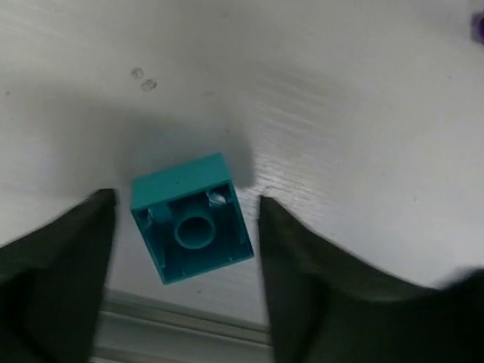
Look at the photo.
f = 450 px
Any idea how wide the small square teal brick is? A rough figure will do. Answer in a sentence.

A gripper closing on the small square teal brick needs an opening of about 3 centimeters.

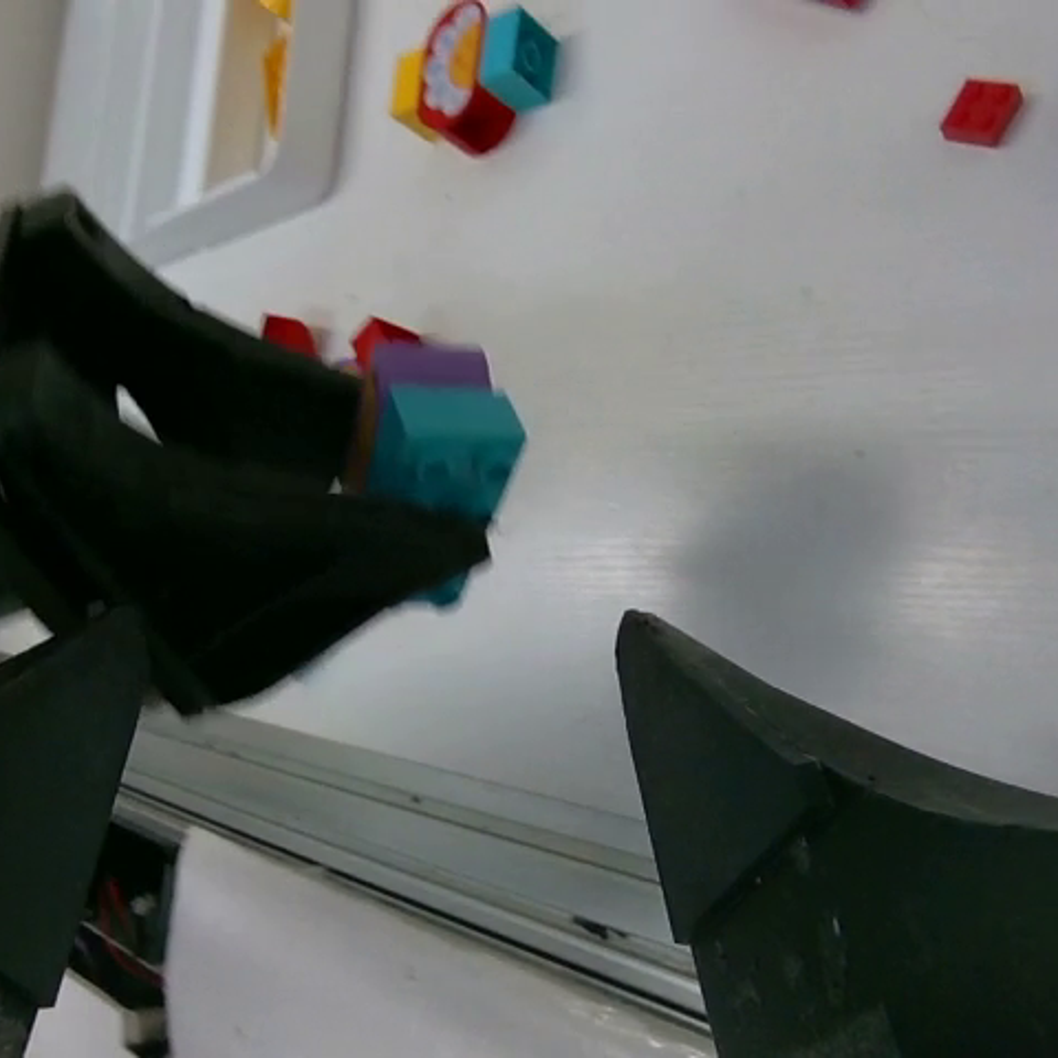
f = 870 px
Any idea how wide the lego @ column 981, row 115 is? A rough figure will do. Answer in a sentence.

A gripper closing on the lego @ column 981, row 115 needs an opening of about 2 centimeters.

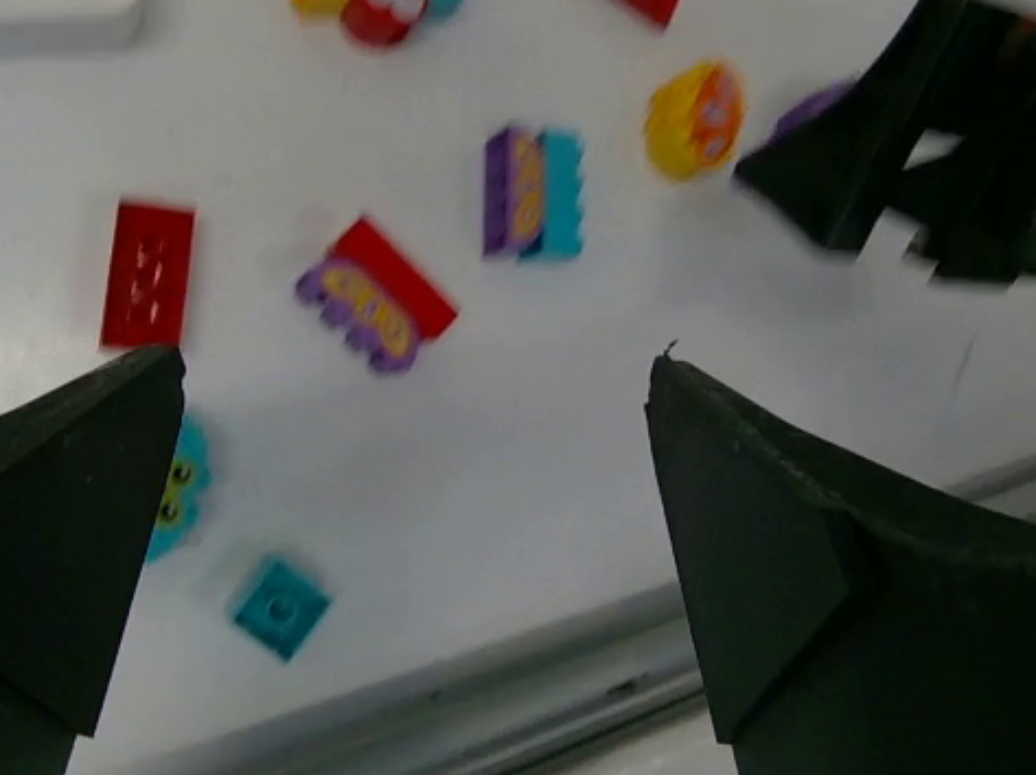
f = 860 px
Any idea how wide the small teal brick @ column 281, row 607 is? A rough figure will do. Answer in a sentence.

A gripper closing on the small teal brick @ column 281, row 607 needs an opening of about 3 centimeters.

